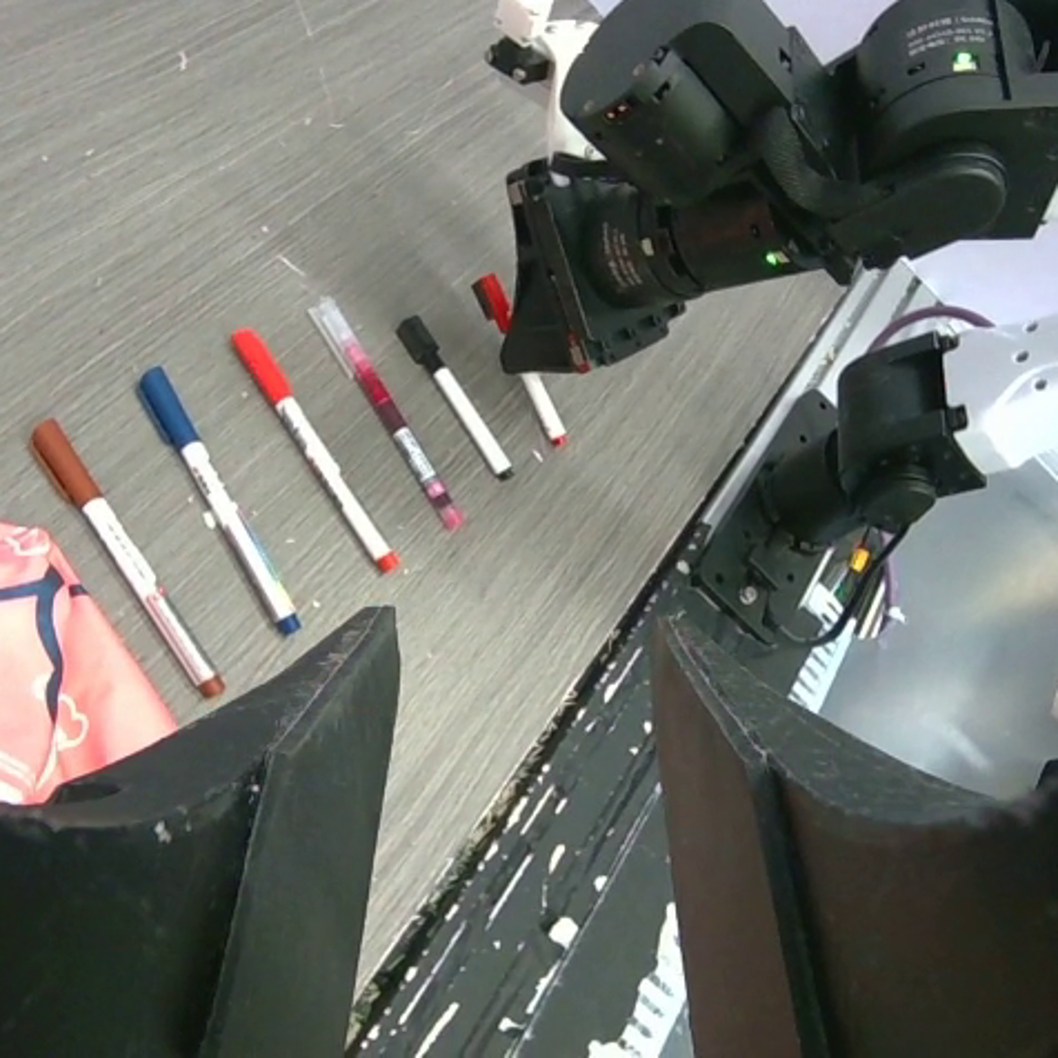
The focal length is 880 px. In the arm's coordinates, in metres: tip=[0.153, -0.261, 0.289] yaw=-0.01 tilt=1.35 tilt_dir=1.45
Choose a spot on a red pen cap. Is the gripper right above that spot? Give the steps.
Red pen cap: at (250, 345)
Where the gripper would land: (245, 809)
Error right in the image ~ -0.032 m
Error up in the image ~ 0.219 m
Image right, in the arm's axes = (cos(yaw), sin(yaw)) = (cos(-0.01), sin(-0.01)) = (1.000, -0.010)
Image up, in the arm's axes = (-sin(yaw), cos(yaw)) = (0.010, 1.000)
Move = error right * image right + error up * image up = -0.032 * (1.000, -0.010) + 0.219 * (0.010, 1.000) = (-0.030, 0.219) m
New position = tip + move = (0.153, -0.261) + (-0.030, 0.219) = (0.123, -0.042) m
Distance to move = sqrt((-0.030)**2 + 0.219**2) = 0.221 m
Lined up (within 0.02 m)? 0.221 >= 0.02, so no
